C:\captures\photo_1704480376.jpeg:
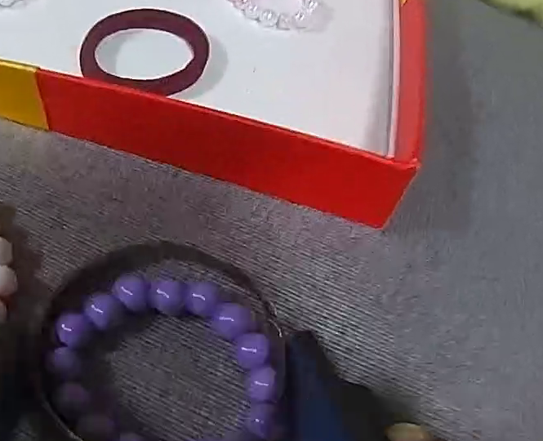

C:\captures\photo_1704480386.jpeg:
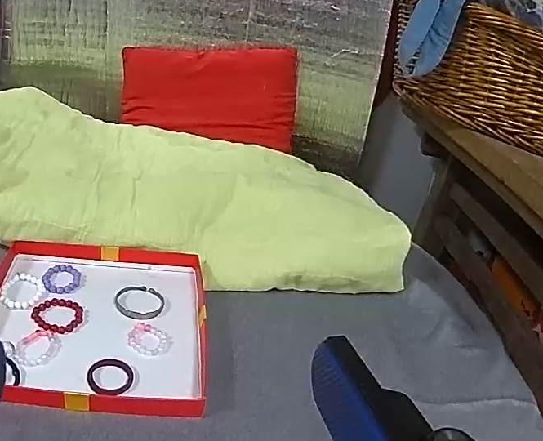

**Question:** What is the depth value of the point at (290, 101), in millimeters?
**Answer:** 1146

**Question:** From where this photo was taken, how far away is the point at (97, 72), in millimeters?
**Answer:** 1155

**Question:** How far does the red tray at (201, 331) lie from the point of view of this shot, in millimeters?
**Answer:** 573

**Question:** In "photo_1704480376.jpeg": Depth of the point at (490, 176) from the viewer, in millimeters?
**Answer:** 192

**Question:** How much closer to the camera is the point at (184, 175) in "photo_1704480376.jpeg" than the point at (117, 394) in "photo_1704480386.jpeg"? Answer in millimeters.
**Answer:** 323

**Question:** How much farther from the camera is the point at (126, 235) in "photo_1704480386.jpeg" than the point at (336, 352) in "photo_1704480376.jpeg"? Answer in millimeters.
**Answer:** 540

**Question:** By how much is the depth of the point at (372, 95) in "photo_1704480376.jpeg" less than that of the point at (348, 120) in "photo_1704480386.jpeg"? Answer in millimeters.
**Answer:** 1031

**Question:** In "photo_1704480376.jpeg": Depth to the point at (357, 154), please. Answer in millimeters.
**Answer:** 136

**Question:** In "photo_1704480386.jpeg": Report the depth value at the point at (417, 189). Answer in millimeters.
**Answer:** 1366

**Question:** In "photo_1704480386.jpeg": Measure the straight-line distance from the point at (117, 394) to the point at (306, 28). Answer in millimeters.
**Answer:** 945

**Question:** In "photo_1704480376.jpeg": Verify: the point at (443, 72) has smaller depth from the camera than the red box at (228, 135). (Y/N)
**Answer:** N

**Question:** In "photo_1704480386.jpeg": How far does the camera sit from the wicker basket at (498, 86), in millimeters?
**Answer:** 788

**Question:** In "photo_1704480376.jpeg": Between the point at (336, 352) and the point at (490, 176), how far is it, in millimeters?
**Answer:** 107

